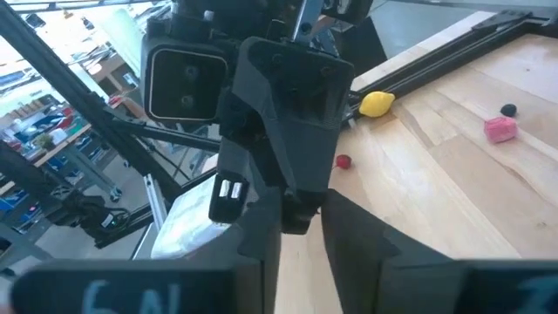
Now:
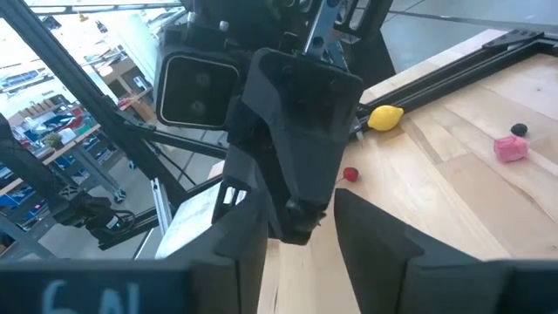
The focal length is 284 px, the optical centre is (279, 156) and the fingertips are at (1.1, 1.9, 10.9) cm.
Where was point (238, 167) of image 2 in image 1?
[232, 160]
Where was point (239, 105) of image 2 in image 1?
[229, 96]
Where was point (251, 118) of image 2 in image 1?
[243, 109]
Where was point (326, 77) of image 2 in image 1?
[316, 64]
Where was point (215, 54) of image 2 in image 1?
[202, 45]
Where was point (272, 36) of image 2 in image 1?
[259, 24]
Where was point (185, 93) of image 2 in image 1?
[173, 87]
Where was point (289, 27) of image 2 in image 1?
[275, 14]
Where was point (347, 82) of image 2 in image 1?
[338, 68]
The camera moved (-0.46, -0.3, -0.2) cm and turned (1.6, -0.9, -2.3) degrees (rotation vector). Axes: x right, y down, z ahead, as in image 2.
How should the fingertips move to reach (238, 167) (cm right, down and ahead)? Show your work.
In image 1: (232, 160)
Lens distortion: small
Corrected for the turn = (232, 160) rotated by (-1.6, 0.9, 2.3) degrees = (236, 166)
Shift in x = 236 - 238 = -2 px, too small to triangulate
Estimated depth ≈ 17.6 cm
Right of the camera = (x - centre x) * depth / focal length = (238 - 279) * 17.6 / 284 = -2.5 cm
Down from the camera = (y - centre y) * depth / focal length = (167 - 156) * 17.6 / 284 = 0.7 cm
Offset = (right, down, depth) - fingertips = (-2.5, 0.7, 17.6) - (1.1, 1.9, 10.9) = (-3.6, -1.2, 6.7) cm
Would the fingertips close on that exact spot? no
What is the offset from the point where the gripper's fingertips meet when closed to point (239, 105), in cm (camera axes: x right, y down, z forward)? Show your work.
In image 1: (229, 96)
Lens distortion: small
Corrected for the turn = (229, 96) rotated by (-1.6, 0.9, 2.3) degrees = (236, 103)
Shift in x = 236 - 239 = -3 px, too small to triangulate
Estimated depth ≈ 17.7 cm
Right of the camera = (x - centre x) * depth / focal length = (239 - 279) * 17.7 / 284 = -2.5 cm
Down from the camera = (y - centre y) * depth / focal length = (105 - 156) * 17.7 / 284 = -3.2 cm
Offset = (right, down, depth) - fingertips = (-2.5, -3.2, 17.7) - (1.1, 1.9, 10.9) = (-3.6, -5.1, 6.8) cm
Would the fingertips close on that exact spot? no
